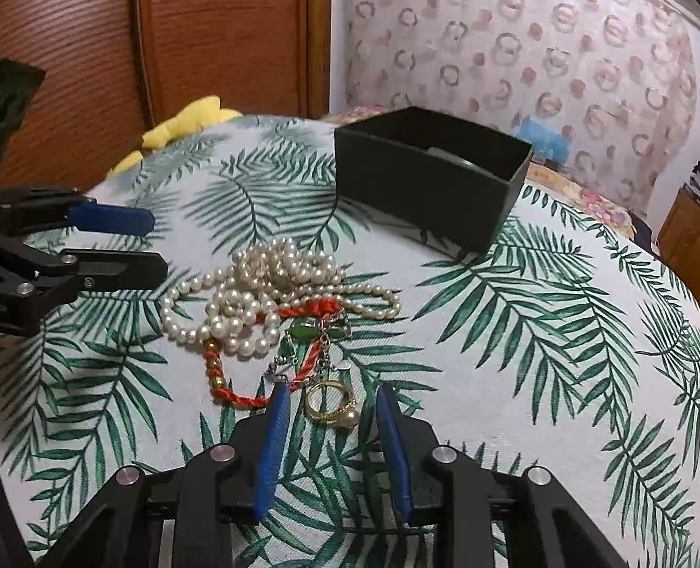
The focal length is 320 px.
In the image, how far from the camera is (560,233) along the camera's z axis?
237 millimetres

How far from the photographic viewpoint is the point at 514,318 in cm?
16.7

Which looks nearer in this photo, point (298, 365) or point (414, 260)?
point (298, 365)

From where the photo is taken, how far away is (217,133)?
0.391m

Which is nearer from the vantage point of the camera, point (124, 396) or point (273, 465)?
point (273, 465)

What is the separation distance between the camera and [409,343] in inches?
6.02

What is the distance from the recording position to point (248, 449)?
0.239 feet

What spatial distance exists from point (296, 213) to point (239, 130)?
256mm

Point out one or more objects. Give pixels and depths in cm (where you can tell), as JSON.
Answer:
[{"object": "green-stone chain", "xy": [305, 333]}, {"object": "open black box", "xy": [428, 193], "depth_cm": 20.1}, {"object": "pearl", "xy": [332, 404], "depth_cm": 12.9}, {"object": "red cord bracelet", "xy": [236, 388]}]

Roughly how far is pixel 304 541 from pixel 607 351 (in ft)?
0.648

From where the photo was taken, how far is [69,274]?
9.2 cm

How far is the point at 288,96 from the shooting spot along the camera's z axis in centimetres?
117.6

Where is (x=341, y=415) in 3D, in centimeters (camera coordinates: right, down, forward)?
(-0.3, 5.3, 12.1)

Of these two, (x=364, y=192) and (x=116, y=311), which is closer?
(x=116, y=311)

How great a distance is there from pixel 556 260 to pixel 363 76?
7.518ft

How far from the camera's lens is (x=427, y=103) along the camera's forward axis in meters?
1.852

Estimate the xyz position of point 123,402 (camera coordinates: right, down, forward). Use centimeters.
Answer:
(-11.1, 5.6, 12.1)

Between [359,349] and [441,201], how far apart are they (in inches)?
4.43
